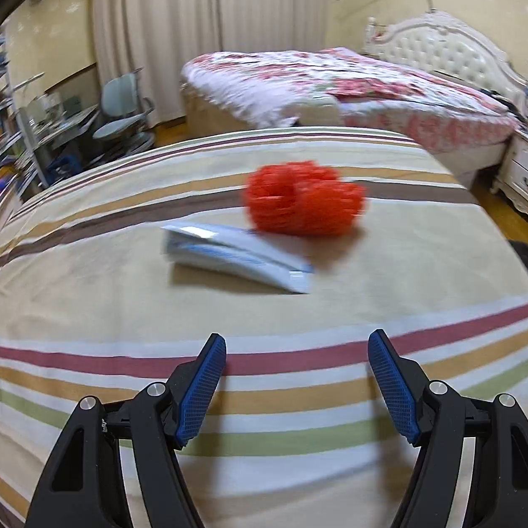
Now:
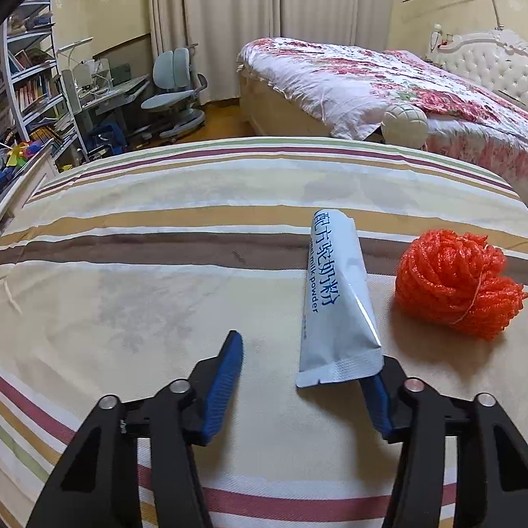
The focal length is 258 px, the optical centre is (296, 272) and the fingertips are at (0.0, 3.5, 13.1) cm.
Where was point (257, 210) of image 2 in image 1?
[176, 187]
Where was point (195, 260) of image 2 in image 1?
[134, 222]
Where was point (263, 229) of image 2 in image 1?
[178, 197]
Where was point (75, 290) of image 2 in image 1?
[52, 264]
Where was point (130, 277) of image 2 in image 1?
[91, 243]
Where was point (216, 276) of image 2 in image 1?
[146, 228]
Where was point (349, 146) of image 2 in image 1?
[251, 134]
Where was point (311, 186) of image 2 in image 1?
[216, 165]
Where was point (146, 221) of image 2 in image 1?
[102, 210]
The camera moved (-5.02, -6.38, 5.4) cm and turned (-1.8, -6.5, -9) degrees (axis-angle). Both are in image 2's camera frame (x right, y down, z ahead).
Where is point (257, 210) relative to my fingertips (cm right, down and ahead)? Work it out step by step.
Same point in image 1: (176, 187)
Lens distortion: too large to triangulate
Depth by eye ≈ 18.3 cm
Right of the camera ≈ -2.9 cm
Down from the camera ≈ -4.6 cm
From the fingertips = (right, down, depth) - fingertips = (-2.9, -4.6, 18.3) - (0.0, 3.5, 13.1) = (-2.9, -8.1, 5.2) cm
Between the fingers? no
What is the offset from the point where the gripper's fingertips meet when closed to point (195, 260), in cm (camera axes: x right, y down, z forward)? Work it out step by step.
Same point in image 1: (134, 222)
Lens distortion: too large to triangulate
Depth by eye ≈ 15.5 cm
Right of the camera ≈ -6.4 cm
Down from the camera ≈ -0.8 cm
From the fingertips = (right, down, depth) - fingertips = (-6.4, -0.8, 15.5) - (0.0, 3.5, 13.1) = (-6.4, -4.3, 2.4) cm
Between the fingers? no
